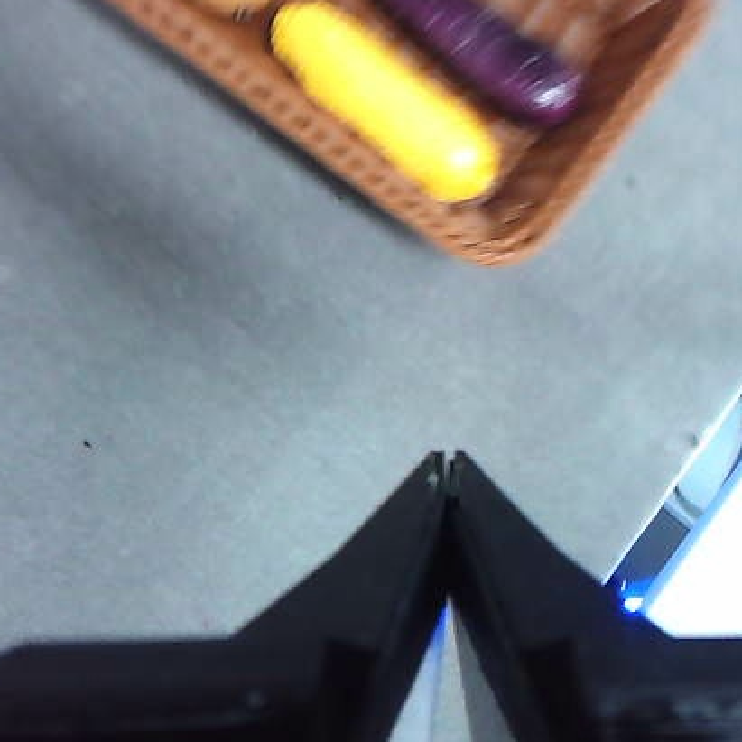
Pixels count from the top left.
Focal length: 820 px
The corn has a width of 4.5 cm.
Seen from the camera, the eggplant at pixel <502, 64> lies at a depth of 46.5 cm.
The estimate for the length of the corn is 14.6 cm.
From where the picture was taken, the corn is about 43.2 cm away.
